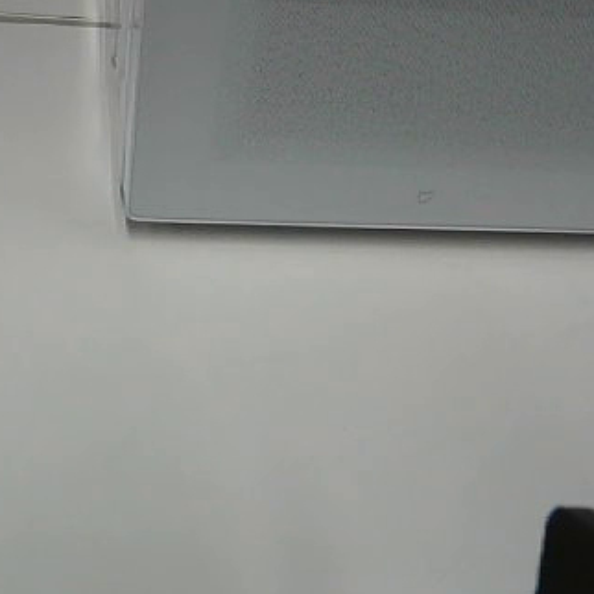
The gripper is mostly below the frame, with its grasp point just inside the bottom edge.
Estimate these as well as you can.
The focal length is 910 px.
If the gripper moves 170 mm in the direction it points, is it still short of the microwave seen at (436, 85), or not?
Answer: Yes.
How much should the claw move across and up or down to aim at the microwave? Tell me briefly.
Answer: 136 mm to the right and 29 mm up, roughly.
